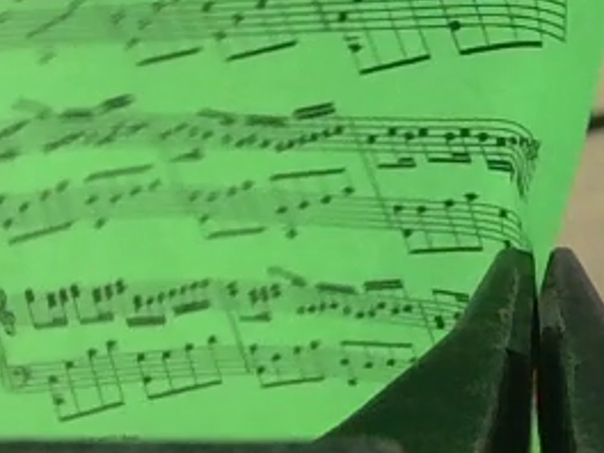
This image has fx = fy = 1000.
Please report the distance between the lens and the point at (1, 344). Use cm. Roughly 23cm from the viewpoint.
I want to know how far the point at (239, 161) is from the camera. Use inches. It's about 7in away.
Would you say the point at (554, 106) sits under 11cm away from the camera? No.
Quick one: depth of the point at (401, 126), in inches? Approximately 6in.
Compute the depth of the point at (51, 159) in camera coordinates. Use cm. I'd say 20cm.
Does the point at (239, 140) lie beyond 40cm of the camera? No.
